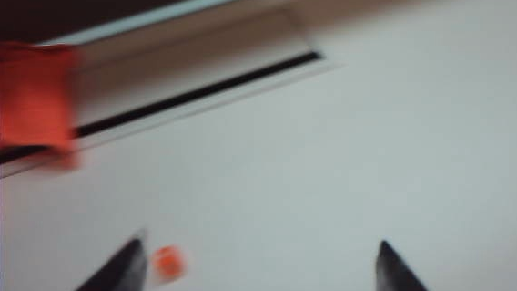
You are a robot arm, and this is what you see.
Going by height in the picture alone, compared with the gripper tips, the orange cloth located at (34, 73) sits higher.
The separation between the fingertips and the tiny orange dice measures 17 cm.
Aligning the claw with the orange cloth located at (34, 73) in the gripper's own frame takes 22 cm left and 8 cm down.
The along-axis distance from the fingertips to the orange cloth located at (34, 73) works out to 25 cm.
